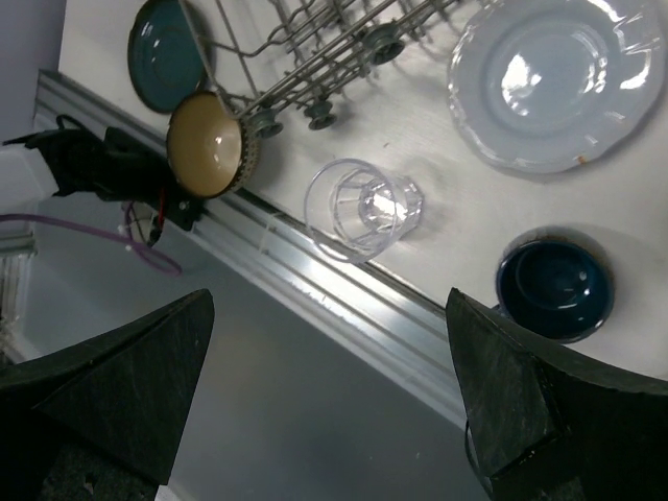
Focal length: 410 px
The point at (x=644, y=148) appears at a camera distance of 30 cm.
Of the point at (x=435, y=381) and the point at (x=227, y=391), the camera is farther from the point at (x=227, y=391).
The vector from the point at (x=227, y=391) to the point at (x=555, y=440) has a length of 54 cm.
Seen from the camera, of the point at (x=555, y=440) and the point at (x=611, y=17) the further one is the point at (x=611, y=17).
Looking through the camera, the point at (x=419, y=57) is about 37 cm away.
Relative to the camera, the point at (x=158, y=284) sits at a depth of 59 cm.
